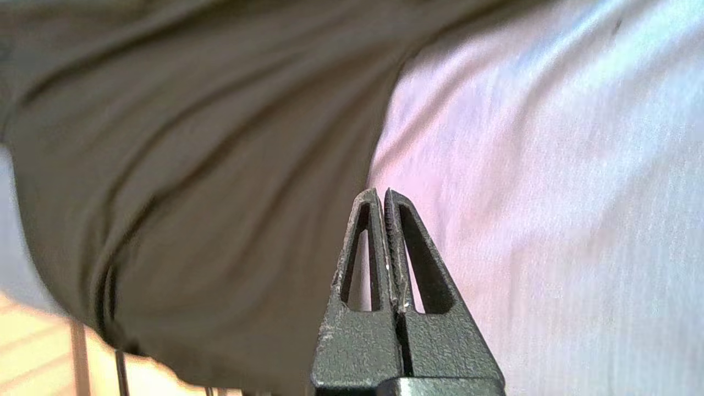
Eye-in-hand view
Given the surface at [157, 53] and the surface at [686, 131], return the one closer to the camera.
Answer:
the surface at [686, 131]
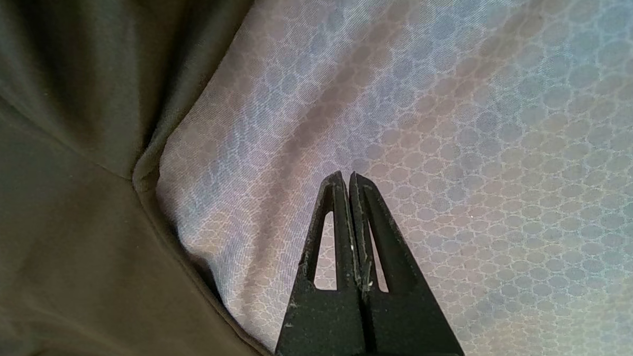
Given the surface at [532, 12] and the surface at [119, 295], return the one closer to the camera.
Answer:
the surface at [532, 12]
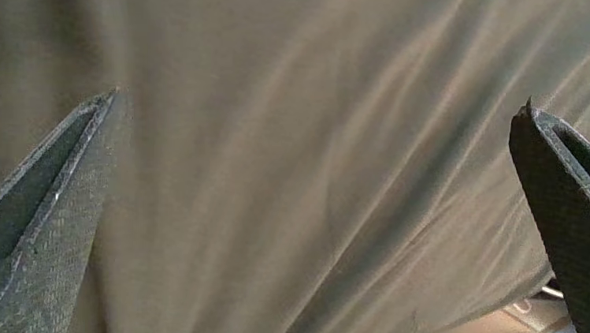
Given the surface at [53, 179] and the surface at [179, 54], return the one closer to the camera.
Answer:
the surface at [53, 179]
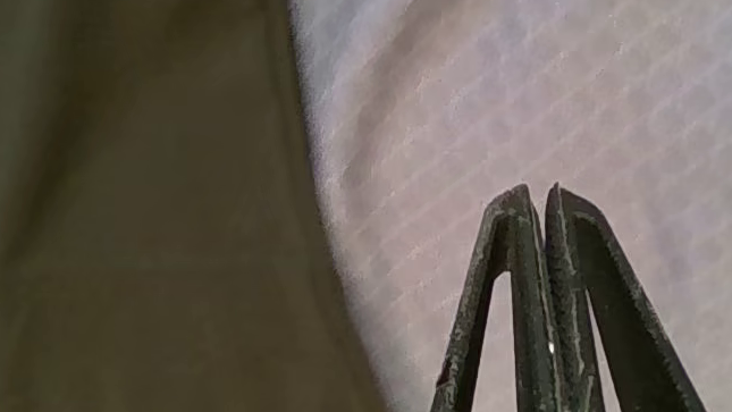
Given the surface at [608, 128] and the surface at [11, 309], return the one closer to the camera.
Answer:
the surface at [608, 128]
